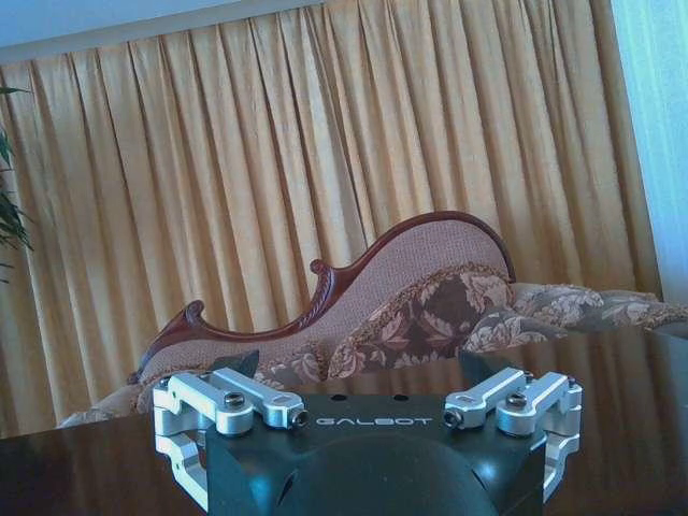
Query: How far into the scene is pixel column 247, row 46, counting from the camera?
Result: 7.6 feet
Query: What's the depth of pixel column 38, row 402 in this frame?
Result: 7.6 feet
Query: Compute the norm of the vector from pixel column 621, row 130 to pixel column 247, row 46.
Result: 6.9 feet
